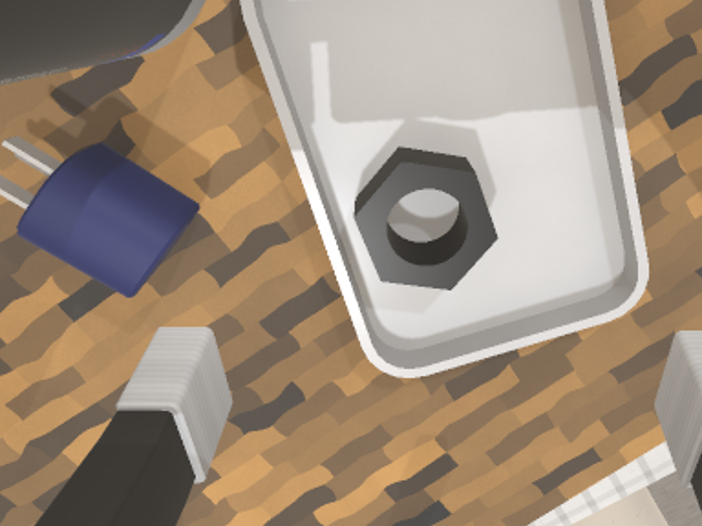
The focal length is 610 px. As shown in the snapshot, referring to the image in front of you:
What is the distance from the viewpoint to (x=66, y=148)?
0.20 meters

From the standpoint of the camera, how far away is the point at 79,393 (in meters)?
0.24

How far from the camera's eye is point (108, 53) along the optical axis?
0.15 meters

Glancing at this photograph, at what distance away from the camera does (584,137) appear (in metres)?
0.19

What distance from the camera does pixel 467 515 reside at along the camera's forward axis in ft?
0.84

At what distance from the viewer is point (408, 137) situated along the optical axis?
0.633ft
